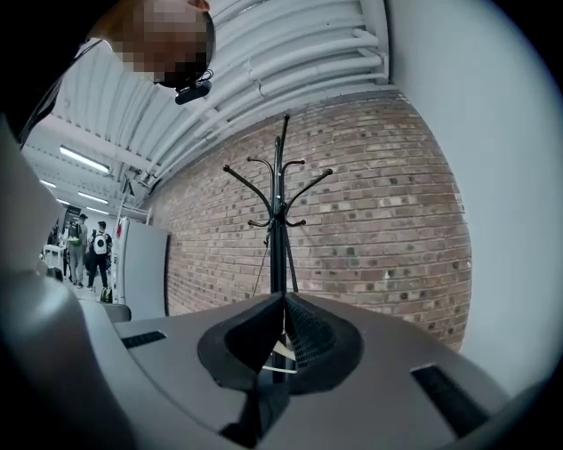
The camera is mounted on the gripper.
In this photo, of the point at (327, 239) and the point at (189, 164), the more distant one is the point at (189, 164).
The estimated depth of the point at (167, 204) from the camera is 1.73 m.
Going straight from the point at (167, 204) to the point at (221, 136) covers 1.35 m.
The depth of the point at (344, 275) is 0.60 m.
